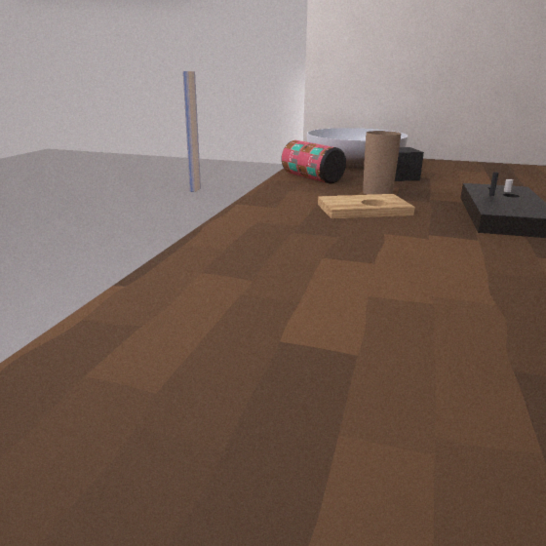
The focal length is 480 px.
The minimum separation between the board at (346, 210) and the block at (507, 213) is 80 mm.
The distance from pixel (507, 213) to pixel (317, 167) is 348 mm.
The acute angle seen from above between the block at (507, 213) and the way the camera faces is 13 degrees.
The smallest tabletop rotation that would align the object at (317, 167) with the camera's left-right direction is 53 degrees.
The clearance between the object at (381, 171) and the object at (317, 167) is 66 mm.
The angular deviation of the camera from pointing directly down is 67 degrees.
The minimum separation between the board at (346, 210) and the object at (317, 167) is 124 mm.
